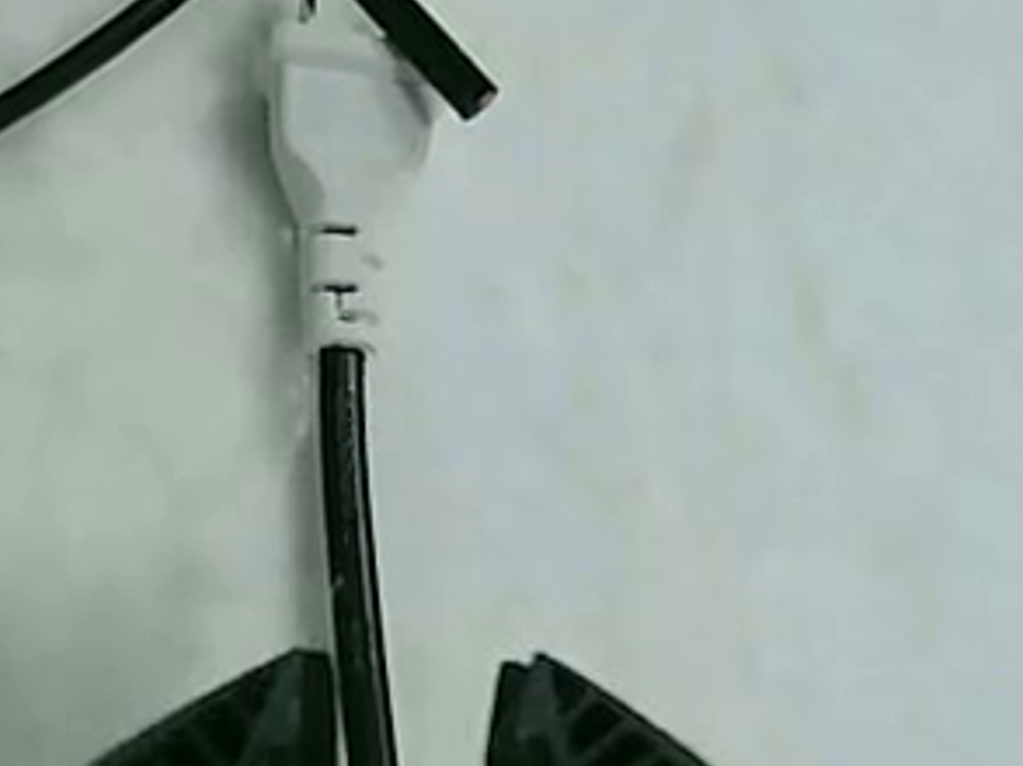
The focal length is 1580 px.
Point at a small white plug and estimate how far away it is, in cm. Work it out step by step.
Location: (353, 109)
Endpoints: (353, 12), (353, 346)
Size in pixels = 346 - 12 = 334 px
Physical size ≈ 4.1 cm
Depth = focal length × physical size / size in pixels = 1580 × 4.1 / 334 = 19.4 cm
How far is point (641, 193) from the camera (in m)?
0.203
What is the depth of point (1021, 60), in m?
0.225
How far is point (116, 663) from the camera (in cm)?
16.8
